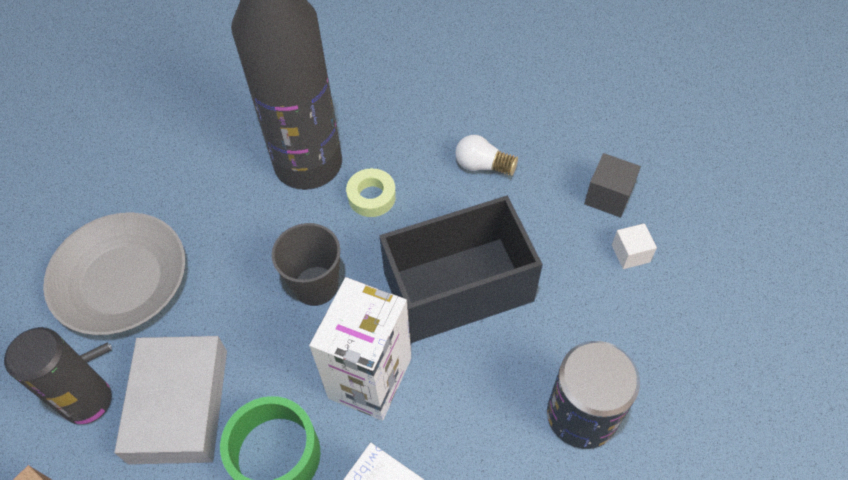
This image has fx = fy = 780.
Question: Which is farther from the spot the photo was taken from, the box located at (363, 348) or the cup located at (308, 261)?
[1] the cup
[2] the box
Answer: 1

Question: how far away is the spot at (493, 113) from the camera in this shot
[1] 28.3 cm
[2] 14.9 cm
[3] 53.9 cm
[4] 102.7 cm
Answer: 4

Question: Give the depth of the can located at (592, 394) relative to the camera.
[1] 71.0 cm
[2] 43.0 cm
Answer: 1

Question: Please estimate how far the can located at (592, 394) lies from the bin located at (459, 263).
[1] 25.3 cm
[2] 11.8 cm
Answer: 1

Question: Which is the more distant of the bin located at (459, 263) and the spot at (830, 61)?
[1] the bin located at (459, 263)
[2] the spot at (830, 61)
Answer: 2

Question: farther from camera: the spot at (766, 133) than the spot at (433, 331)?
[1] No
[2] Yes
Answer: 2

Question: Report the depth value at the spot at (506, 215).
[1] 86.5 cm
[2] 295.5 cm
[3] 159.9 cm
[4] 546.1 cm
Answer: 1

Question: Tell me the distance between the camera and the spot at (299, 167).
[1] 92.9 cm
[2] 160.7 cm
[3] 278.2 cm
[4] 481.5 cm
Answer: 1

